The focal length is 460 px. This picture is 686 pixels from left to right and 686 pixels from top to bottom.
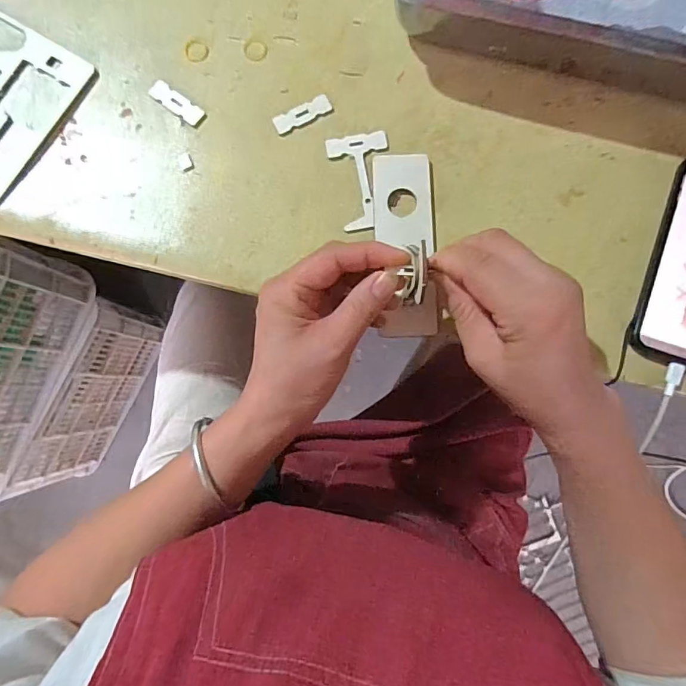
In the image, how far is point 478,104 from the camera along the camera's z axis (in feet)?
1.28

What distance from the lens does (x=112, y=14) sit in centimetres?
39.9

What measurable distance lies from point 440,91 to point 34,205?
34.5 centimetres

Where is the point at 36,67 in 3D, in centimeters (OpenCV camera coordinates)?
(-25.8, -23.2, 39.0)

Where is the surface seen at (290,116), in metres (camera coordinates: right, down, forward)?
(-0.043, -0.187, 0.383)

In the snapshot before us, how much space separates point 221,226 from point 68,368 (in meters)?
0.60

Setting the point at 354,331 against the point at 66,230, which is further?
the point at 66,230

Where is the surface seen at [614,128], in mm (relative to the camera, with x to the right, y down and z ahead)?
(223, -177, 382)

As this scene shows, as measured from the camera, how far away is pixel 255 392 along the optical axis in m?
0.29

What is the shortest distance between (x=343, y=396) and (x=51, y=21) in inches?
34.35

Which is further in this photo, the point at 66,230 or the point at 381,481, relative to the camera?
the point at 381,481

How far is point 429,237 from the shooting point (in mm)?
367

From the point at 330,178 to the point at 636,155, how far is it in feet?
0.82

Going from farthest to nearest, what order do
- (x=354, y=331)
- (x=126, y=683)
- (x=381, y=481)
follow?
(x=381, y=481)
(x=354, y=331)
(x=126, y=683)

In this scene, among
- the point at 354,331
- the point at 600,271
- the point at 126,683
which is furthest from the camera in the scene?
the point at 600,271

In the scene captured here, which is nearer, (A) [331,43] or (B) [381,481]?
(A) [331,43]

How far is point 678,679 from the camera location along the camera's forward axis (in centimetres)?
28.8

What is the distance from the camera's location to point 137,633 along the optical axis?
0.20 meters

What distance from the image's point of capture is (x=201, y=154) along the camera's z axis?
1.251 ft

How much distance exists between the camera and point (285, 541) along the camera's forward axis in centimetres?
26.3

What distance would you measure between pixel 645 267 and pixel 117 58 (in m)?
0.47

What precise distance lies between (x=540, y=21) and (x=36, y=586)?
496 mm

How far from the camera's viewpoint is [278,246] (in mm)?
371
